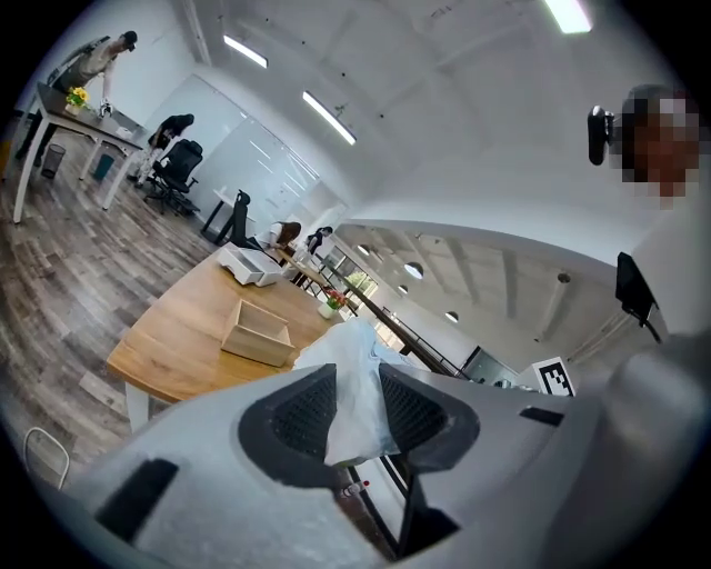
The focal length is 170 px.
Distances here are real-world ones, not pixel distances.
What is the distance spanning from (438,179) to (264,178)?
11.033 ft

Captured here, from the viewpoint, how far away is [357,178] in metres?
3.77

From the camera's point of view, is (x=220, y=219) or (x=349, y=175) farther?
(x=349, y=175)

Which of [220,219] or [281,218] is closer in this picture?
[220,219]

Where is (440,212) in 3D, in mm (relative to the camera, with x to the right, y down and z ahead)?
(1050, -860, 1835)

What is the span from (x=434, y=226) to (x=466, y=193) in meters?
0.57

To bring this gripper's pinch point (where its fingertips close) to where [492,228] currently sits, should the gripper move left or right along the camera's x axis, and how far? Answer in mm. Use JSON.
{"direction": "right", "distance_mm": 1240}

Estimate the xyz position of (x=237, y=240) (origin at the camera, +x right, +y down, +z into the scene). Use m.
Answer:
(-1.407, -0.507, 1.737)

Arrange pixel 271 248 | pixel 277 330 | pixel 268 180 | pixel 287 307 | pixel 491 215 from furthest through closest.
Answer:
pixel 268 180
pixel 271 248
pixel 491 215
pixel 287 307
pixel 277 330

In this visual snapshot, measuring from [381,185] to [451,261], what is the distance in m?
2.95

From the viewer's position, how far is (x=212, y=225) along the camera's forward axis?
2.59 meters

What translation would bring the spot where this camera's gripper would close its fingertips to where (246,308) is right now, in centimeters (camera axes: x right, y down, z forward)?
(-30.2, 1.6, 29.5)

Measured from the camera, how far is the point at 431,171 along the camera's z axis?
2475 millimetres

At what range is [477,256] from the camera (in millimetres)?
3616

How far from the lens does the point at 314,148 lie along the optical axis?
10.335 feet

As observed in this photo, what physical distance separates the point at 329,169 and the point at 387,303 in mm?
5526

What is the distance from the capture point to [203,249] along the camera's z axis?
79.10 inches

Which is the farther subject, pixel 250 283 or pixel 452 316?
pixel 452 316

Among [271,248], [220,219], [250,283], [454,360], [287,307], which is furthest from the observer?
[454,360]

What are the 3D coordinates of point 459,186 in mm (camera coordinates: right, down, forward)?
(1383, -1281, 1823)

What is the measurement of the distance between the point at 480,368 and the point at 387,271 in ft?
16.95

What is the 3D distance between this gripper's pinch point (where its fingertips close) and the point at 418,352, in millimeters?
1229

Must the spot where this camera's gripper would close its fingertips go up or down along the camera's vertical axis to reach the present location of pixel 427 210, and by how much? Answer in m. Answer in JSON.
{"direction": "up", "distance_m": 1.023}

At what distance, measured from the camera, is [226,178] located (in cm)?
259.0

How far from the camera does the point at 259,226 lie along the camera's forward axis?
3249 millimetres

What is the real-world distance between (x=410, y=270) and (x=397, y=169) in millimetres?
2386

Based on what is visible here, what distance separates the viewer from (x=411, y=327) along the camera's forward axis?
22.380 feet
